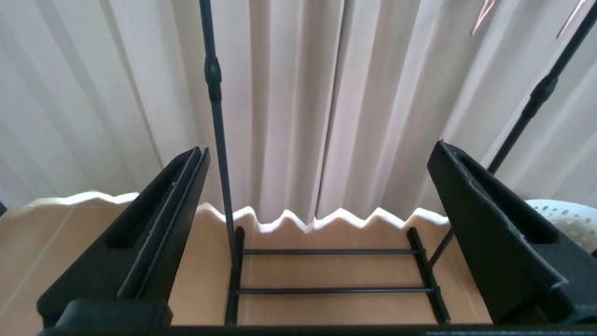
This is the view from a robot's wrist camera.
point 157,84 or point 173,144 nearer to camera
point 157,84
point 284,259 or point 246,86 nearer to camera
point 246,86
point 389,48 or point 443,297 nearer to camera
point 389,48
In the actual world, point 173,144 is how far from point 389,48? Round it. Spell it out.
seventy-eight centimetres
Checking: how far is point 557,165 from my camera right now? Round it. Spell it out.
one hundred twenty-three centimetres
